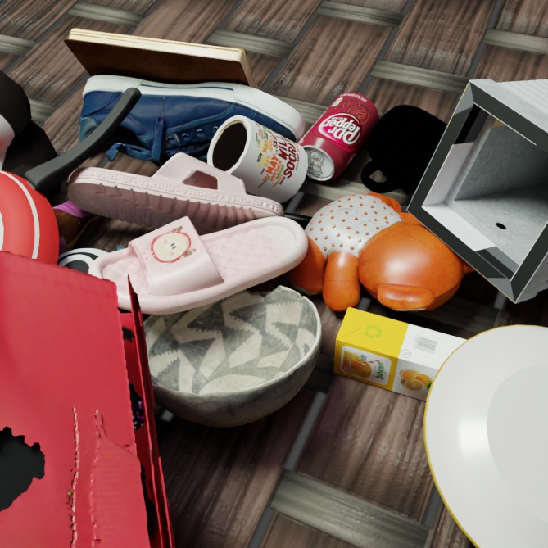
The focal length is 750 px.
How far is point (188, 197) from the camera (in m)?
0.800
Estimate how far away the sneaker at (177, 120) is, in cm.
93.1
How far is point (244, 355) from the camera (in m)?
0.653
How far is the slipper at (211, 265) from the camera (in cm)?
74.5
